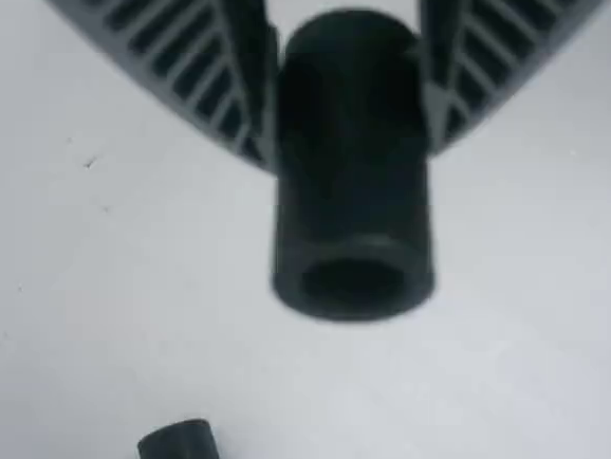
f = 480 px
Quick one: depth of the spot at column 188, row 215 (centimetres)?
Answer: 25
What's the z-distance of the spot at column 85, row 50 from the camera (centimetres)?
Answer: 23
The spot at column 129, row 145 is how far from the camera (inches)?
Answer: 10
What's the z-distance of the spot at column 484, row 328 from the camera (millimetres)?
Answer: 274
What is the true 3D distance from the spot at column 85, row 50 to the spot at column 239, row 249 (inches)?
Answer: 5
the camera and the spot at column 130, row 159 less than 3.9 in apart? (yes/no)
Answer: no
